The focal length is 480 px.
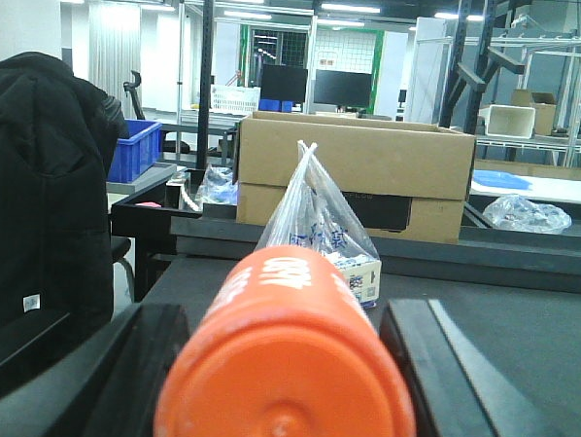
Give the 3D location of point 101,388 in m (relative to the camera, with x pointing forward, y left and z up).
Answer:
(0.079, 0.031, -0.028)

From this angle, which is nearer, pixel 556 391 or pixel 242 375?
pixel 242 375

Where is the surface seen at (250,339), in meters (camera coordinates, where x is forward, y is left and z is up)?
(0.081, 0.007, -0.020)

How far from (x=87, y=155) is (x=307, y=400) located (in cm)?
102.8

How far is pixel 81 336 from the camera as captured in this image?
1011 mm

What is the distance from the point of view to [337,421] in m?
0.079

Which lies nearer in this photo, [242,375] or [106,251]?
[242,375]

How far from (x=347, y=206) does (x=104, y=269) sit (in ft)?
1.841

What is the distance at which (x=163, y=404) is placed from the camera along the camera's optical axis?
81 mm

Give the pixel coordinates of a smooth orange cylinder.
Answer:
(288, 374)

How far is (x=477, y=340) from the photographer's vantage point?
2.470 feet

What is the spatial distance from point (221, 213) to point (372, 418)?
1028 millimetres

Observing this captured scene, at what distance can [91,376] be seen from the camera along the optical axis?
0.078m

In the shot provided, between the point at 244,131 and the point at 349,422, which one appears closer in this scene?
the point at 349,422

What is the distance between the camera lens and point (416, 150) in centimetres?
93.2

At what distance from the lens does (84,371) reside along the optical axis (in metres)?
0.080

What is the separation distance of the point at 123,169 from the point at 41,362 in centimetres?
69.0

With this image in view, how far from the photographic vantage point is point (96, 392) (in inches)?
3.06
